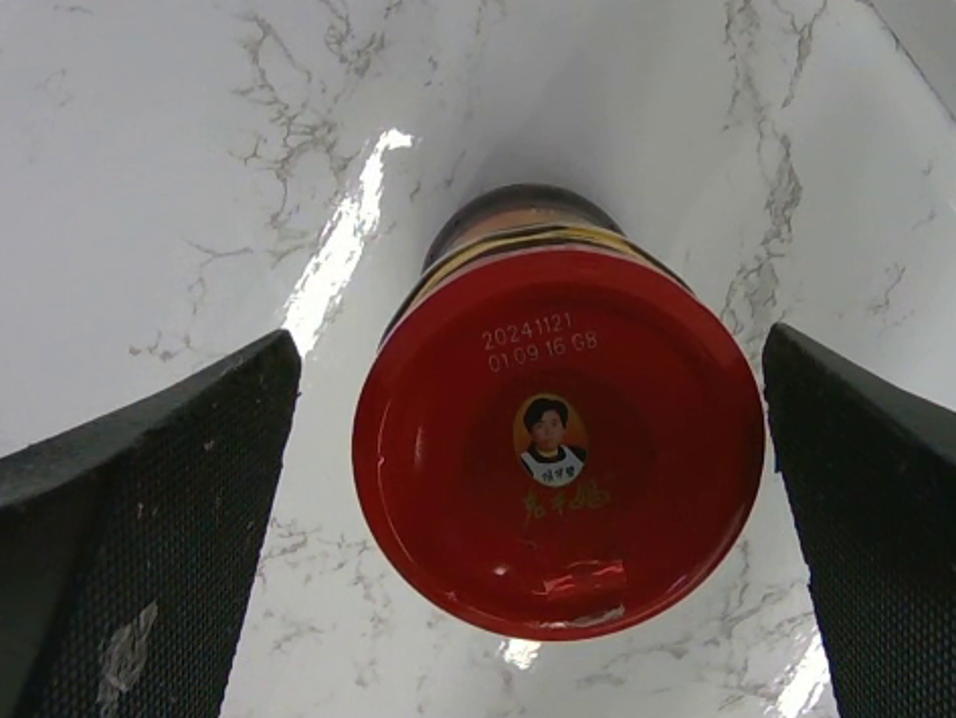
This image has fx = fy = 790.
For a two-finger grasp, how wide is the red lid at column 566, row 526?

6.4 cm

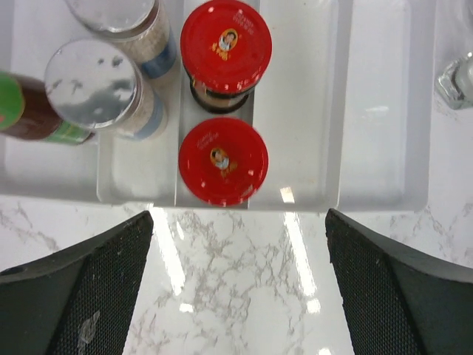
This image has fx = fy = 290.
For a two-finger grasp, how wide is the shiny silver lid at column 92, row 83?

5.6 cm

